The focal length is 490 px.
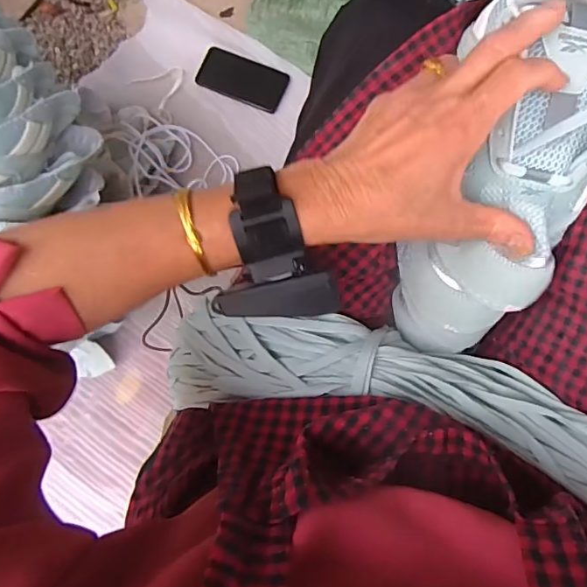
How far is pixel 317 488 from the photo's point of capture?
0.241 m

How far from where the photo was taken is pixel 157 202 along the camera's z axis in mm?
258

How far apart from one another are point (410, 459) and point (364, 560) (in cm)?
7.5

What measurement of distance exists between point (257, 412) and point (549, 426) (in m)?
0.193

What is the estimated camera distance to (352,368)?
335 millimetres

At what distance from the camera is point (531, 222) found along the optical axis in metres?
0.291

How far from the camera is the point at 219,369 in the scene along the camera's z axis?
0.360 metres

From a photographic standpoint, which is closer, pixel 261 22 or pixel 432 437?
pixel 432 437

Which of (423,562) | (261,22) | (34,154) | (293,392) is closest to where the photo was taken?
(423,562)

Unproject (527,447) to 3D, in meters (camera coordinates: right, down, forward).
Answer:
(0.152, 0.098, 0.313)

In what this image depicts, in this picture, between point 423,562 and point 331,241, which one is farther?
point 331,241

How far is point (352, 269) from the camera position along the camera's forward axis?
1.134 feet

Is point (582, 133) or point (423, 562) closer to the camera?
point (423, 562)

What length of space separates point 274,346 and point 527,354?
0.608ft

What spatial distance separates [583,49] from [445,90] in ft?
0.316

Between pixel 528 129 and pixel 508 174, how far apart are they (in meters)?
0.029

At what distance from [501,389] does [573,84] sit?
204 millimetres

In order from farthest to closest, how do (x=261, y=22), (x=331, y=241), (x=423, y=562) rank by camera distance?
(x=261, y=22) → (x=331, y=241) → (x=423, y=562)

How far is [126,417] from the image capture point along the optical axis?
786 millimetres

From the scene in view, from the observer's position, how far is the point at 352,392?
33.2 cm

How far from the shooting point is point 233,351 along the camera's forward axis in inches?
14.15

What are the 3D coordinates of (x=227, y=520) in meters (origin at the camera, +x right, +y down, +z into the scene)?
(-0.027, 0.097, 0.227)

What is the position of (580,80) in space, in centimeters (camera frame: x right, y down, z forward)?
(17.4, -12.8, 26.9)
